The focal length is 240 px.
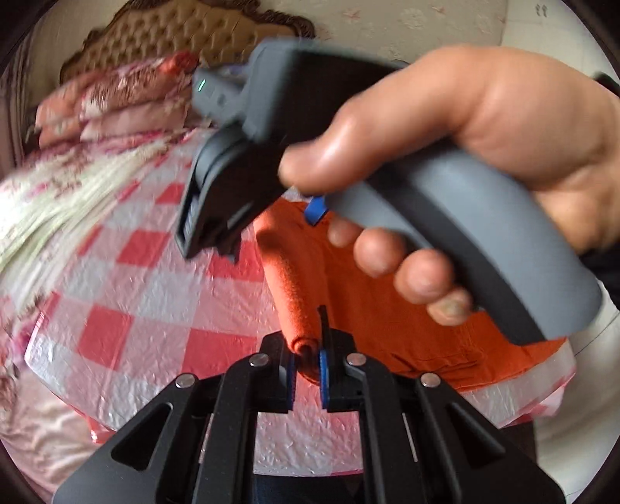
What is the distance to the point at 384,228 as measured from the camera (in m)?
0.08

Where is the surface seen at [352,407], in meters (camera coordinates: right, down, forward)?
(0.015, 0.051, 0.068)

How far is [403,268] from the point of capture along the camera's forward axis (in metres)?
0.07

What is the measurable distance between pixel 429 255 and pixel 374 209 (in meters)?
0.03

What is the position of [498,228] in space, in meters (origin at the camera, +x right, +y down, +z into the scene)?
(0.050, -0.007, 0.049)

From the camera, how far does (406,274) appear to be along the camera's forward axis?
0.07 m

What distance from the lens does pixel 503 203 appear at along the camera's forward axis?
0.150 feet

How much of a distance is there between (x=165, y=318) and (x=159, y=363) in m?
0.04

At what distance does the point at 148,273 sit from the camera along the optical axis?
0.677 feet

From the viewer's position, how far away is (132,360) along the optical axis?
0.14 metres

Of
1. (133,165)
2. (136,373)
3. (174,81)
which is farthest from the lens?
(174,81)

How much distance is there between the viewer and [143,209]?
271 millimetres

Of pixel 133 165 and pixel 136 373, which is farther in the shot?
pixel 133 165

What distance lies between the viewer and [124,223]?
0.809 feet

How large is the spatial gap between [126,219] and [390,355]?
35.0cm

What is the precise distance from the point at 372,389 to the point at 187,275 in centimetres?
20.7

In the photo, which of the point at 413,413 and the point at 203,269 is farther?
the point at 203,269

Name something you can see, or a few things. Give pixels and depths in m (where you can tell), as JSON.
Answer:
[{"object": "checked sheet", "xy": [155, 294], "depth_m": 0.193}, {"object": "orange pants", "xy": [379, 306], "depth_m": 0.224}, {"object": "tufted headboard", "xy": [185, 35]}]
